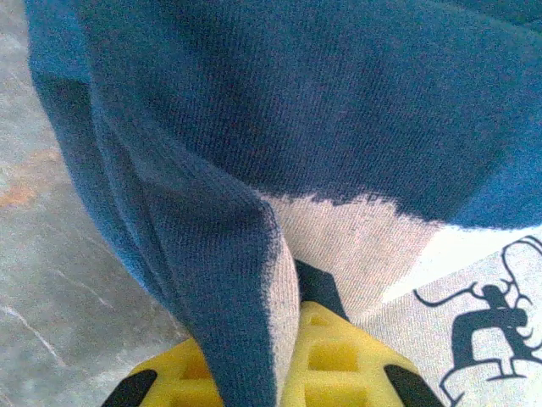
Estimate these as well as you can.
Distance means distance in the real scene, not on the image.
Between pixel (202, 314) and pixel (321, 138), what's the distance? The distance separating pixel (202, 314) and pixel (321, 138) is roughly 0.043 m.
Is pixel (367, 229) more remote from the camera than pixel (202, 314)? yes
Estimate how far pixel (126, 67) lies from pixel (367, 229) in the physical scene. Measured in 3D, the distance from pixel (367, 229) to pixel (126, 67) is 0.063 m.
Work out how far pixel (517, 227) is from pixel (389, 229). Between pixel (517, 227) and pixel (389, 229), the distance is 0.041 m.
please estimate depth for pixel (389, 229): The z-distance from the camera to pixel (389, 229) is 0.081 m.
